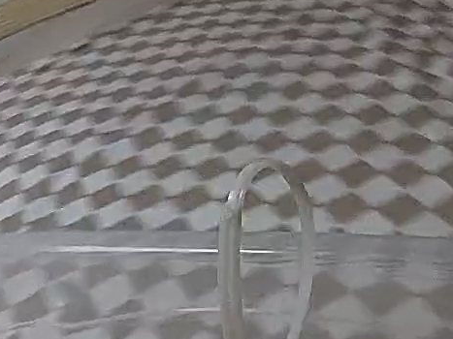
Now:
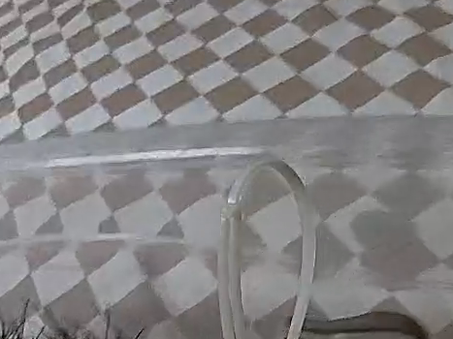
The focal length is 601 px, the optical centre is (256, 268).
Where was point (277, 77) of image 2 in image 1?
[333, 193]
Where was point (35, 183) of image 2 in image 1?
[110, 266]
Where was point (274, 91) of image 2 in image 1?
[330, 204]
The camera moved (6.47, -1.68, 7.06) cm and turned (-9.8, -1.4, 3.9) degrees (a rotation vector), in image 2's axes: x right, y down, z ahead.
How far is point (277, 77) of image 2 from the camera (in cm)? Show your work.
Same point in image 1: (333, 193)
Lens distortion: too large to triangulate
Depth ≈ 50.5 cm
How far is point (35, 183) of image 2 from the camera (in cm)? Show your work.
Same point in image 1: (110, 266)
Lens distortion: too large to triangulate
Depth ≈ 50.3 cm
